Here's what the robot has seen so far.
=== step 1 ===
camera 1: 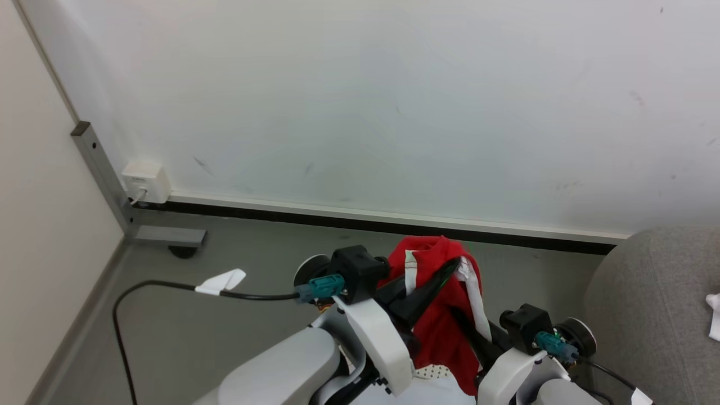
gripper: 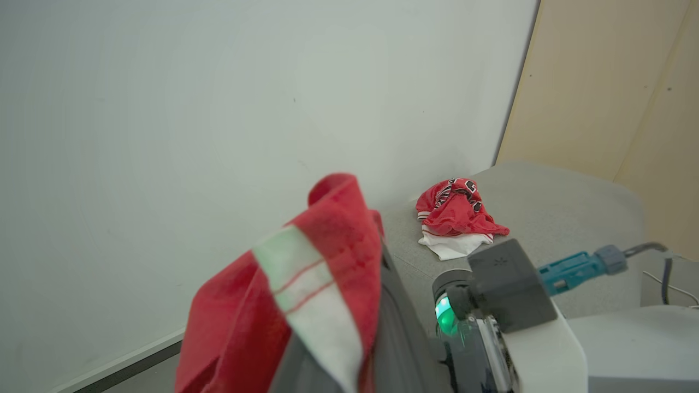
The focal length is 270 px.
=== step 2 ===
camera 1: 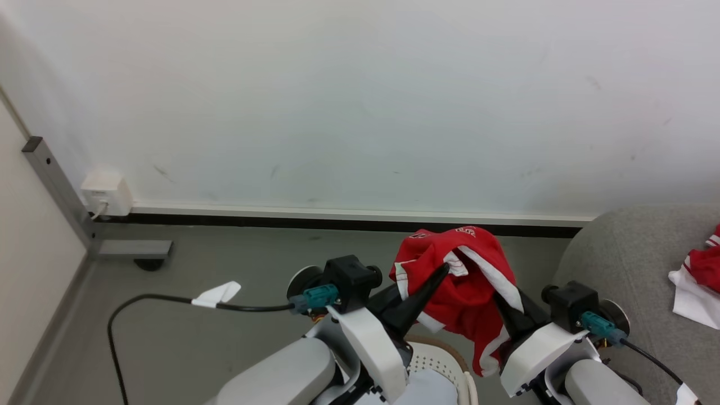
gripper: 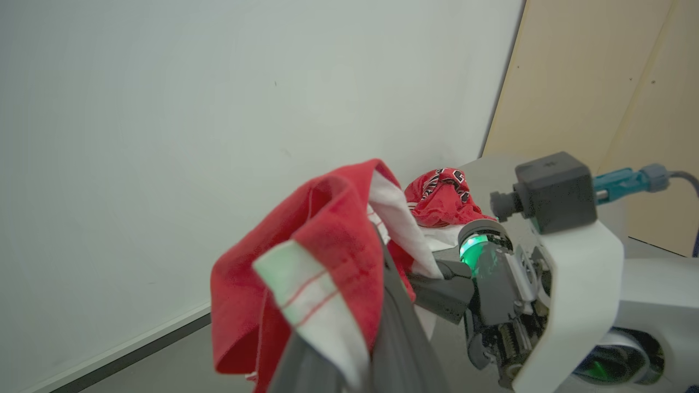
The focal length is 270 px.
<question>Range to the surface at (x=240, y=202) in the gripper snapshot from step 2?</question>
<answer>66.1 cm from the camera.</answer>
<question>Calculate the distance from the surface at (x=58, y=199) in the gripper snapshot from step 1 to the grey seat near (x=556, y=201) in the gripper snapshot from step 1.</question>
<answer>roughly 108.9 cm</answer>
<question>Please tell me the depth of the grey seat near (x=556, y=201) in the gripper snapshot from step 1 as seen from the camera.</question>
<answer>I'd say 70.9 cm.</answer>
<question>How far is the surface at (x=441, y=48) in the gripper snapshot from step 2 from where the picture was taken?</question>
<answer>Approximately 99.2 cm.</answer>
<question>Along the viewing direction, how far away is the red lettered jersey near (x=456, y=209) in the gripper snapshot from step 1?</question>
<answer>I'd estimate 52.7 cm.</answer>
